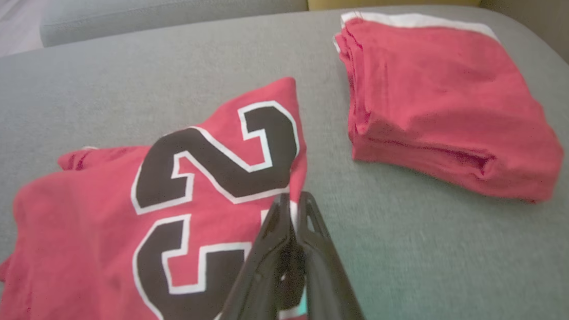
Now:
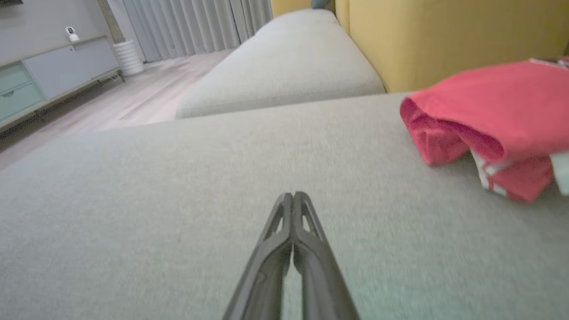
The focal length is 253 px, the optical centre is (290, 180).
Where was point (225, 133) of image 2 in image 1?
[63, 88]
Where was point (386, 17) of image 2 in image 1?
out of view
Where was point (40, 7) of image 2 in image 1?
out of view
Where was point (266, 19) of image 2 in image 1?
out of view
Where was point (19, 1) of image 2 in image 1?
out of view
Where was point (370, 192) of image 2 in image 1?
hidden
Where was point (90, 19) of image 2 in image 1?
out of view
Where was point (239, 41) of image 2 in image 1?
out of view
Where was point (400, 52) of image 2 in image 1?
out of view
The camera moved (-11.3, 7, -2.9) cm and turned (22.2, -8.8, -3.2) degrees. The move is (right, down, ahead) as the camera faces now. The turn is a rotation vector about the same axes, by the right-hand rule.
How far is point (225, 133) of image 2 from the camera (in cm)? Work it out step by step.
In image 1: (63, 88)
Lens distortion: too large to triangulate
Estimated depth ≈ 35.9 cm
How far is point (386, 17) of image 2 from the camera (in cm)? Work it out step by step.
In image 1: out of view, so can't triangulate
Estimated depth ≈ 61.1 cm
